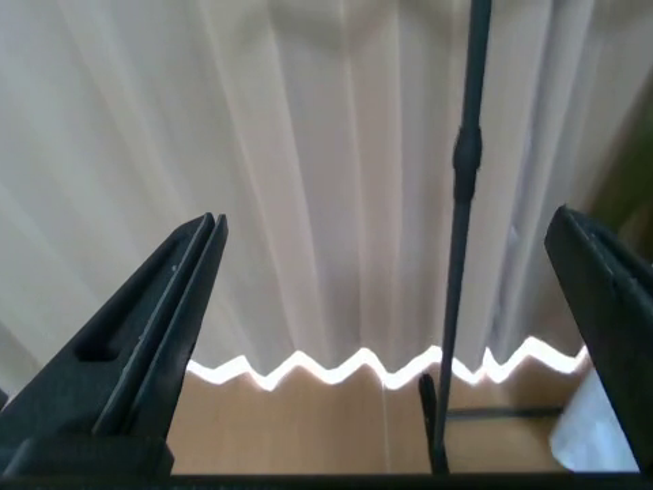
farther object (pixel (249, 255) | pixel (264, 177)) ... Pixel (249, 255)
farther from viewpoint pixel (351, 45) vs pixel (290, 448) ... Pixel (290, 448)
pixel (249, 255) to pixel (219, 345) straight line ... 0.366 m
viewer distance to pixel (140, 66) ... 0.681 m
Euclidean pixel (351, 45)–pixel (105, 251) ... 0.662 m
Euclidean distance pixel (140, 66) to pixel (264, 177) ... 0.272 m
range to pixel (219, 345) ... 1.230 m
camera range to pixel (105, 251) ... 0.963 m
